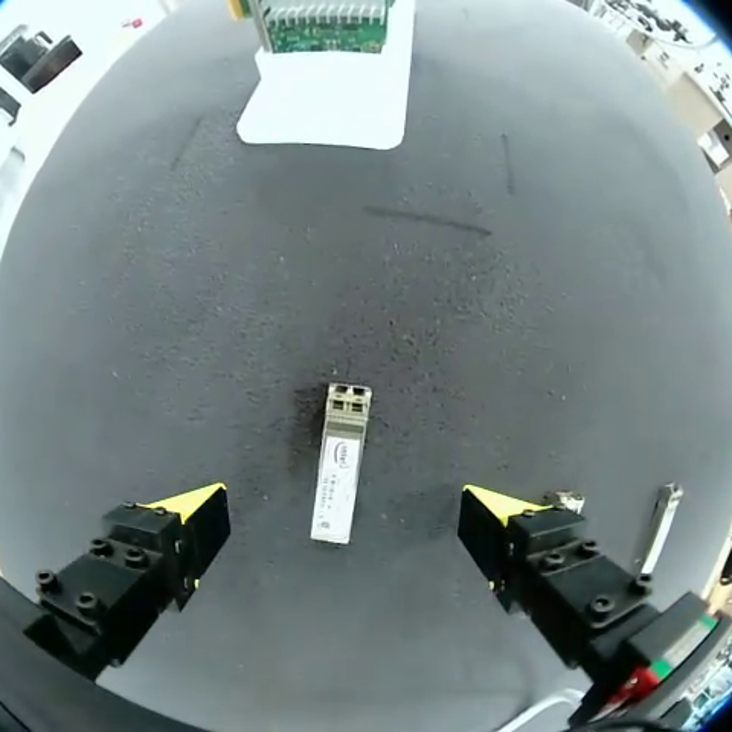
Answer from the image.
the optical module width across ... 0.014 m
